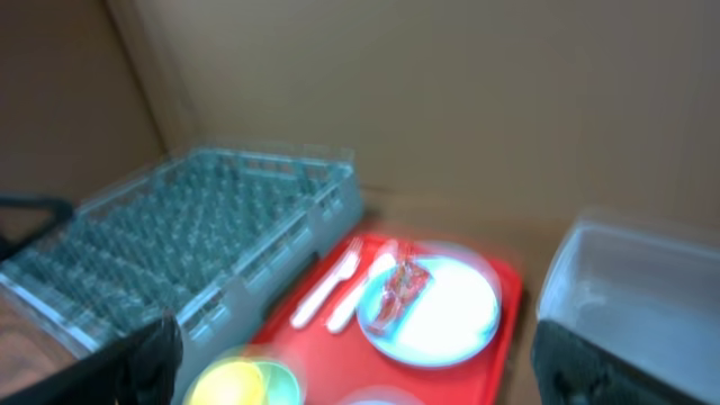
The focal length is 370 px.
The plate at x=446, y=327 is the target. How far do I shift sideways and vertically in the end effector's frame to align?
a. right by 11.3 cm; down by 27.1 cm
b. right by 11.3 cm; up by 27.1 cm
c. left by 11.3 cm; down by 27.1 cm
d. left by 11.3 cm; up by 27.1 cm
a
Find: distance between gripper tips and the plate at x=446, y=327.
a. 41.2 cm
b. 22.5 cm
a
